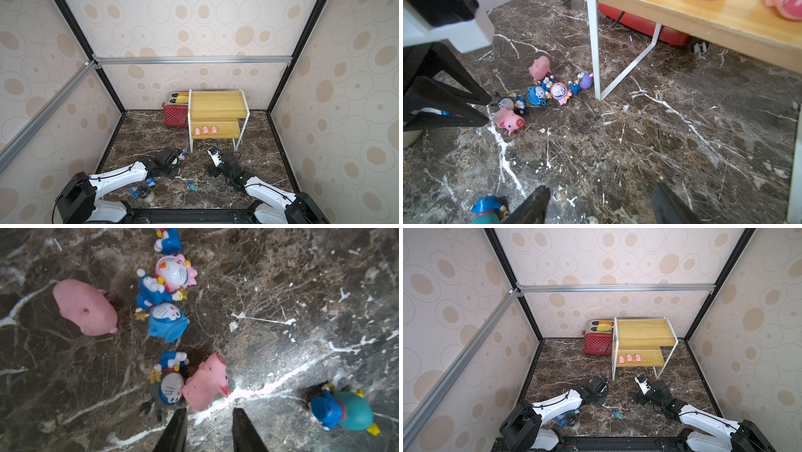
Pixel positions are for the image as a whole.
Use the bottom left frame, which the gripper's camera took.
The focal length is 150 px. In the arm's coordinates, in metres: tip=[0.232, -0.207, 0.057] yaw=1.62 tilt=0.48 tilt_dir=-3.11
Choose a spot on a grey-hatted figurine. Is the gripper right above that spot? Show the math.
Grey-hatted figurine: at (169, 387)
Where the gripper would land: (209, 400)
Error right in the image ≈ -0.032 m
Error up in the image ≈ 0.010 m
Image right, in the arm's axes = (cos(yaw), sin(yaw)) = (cos(1.62), sin(1.62)) = (-0.049, 0.999)
Image up, in the arm's axes = (-sin(yaw), cos(yaw)) = (-0.999, -0.049)
Move = error right × image right + error up × image up = -0.032 × (-0.049, 0.999) + 0.010 × (-0.999, -0.049) = (-0.008, -0.032) m
Target = tip + move = (0.232, -0.207) + (-0.008, -0.032) = (0.224, -0.239) m
Distance to move = √((-0.008)² + (-0.032)²) = 0.033 m
Lined up (within 0.02 m)? 0.033 ≥ 0.02, so no
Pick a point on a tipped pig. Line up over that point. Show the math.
Tipped pig: at (208, 380)
Where the gripper would land: (209, 400)
Error right in the image ≈ -0.001 m
Error up in the image ≈ 0.016 m
Image right, in the arm's axes = (cos(yaw), sin(yaw)) = (cos(1.62), sin(1.62)) = (-0.049, 0.999)
Image up, in the arm's axes = (-sin(yaw), cos(yaw)) = (-0.999, -0.049)
Move = error right × image right + error up × image up = -0.001 × (-0.049, 0.999) + 0.016 × (-0.999, -0.049) = (-0.016, -0.002) m
Target = tip + move = (0.232, -0.207) + (-0.016, -0.002) = (0.216, -0.209) m
Distance to move = √((-0.016)² + (-0.002)²) = 0.016 m
Lined up before moving (within 0.02 m)? 0.016 < 0.02, so yes
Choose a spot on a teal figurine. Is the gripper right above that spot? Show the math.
Teal figurine: at (342, 411)
Where the gripper would land: (209, 400)
Error right in the image ≈ 0.113 m
Error up in the image ≈ -0.013 m
Image right, in the arm's axes = (cos(yaw), sin(yaw)) = (cos(1.62), sin(1.62)) = (-0.049, 0.999)
Image up, in the arm's axes = (-sin(yaw), cos(yaw)) = (-0.999, -0.049)
Move = error right × image right + error up × image up = 0.113 × (-0.049, 0.999) + (-0.013) × (-0.999, -0.049) = (0.007, 0.114) m
Target = tip + move = (0.232, -0.207) + (0.007, 0.114) = (0.239, -0.093) m
Distance to move = √(0.007² + 0.114²) = 0.114 m
Lined up (within 0.02 m)? 0.114 ≥ 0.02, so no
